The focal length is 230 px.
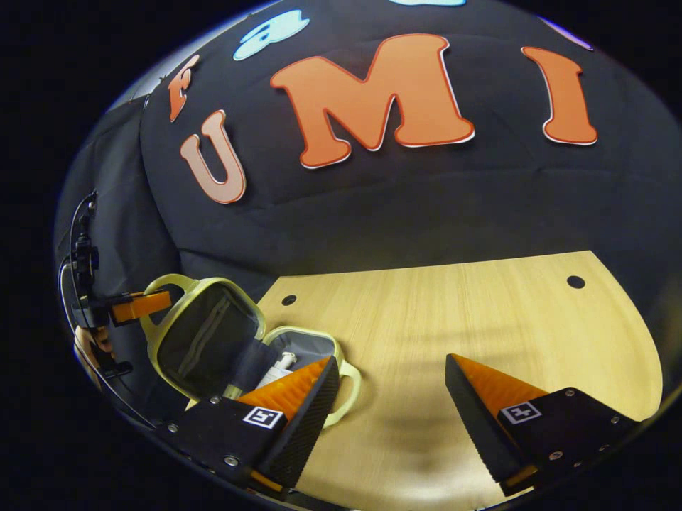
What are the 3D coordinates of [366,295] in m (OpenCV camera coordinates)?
(0.069, 0.125, 0.615)

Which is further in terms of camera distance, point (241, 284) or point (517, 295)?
point (241, 284)

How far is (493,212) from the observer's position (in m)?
0.42

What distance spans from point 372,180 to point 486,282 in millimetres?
394

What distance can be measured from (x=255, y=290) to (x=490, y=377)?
87.9 cm

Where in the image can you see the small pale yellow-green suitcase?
[202,341]

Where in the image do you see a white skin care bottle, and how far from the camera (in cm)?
(278,366), 45.2 cm

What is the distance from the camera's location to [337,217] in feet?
1.84

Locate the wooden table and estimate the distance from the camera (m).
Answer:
[483,319], 0.396 m

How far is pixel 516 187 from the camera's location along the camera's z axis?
0.36m

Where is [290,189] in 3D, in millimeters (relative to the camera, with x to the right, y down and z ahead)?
(-131, -182, 535)

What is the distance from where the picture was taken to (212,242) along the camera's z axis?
2.395ft

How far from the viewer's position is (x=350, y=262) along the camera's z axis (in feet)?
2.18

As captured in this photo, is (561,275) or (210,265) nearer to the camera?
(561,275)

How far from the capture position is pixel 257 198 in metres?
0.58

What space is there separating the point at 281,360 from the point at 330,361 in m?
0.42

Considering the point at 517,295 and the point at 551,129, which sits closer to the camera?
the point at 551,129

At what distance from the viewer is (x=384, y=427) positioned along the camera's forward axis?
0.913ft

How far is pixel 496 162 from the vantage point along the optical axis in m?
0.34

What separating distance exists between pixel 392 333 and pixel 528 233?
436 millimetres
